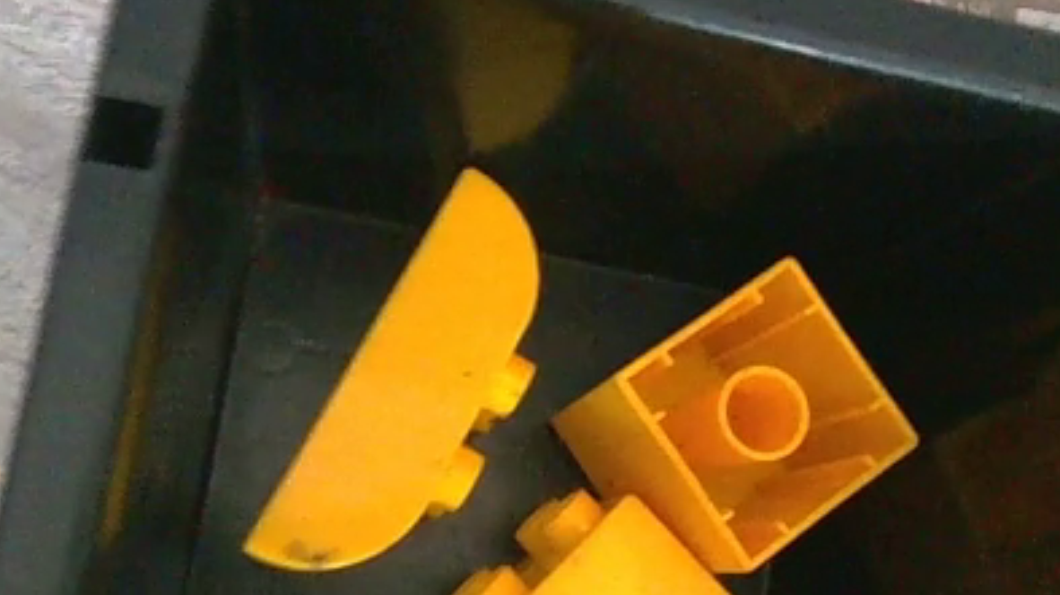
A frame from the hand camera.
will need to grip the orange lego at 749,418, how wide is it
A) 4 millimeters B) 18 millimeters C) 36 millimeters D) 9 millimeters
Answer: C
the black bin vs the orange lego at 749,418, which is further away
A) the orange lego B) the black bin
Answer: A
